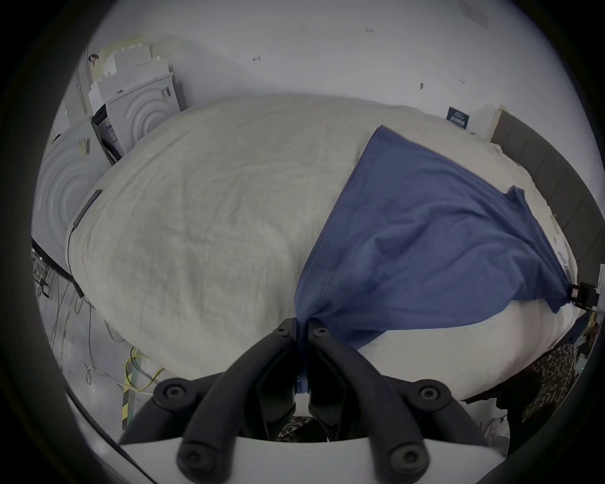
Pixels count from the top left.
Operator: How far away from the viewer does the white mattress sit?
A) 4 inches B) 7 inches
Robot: B
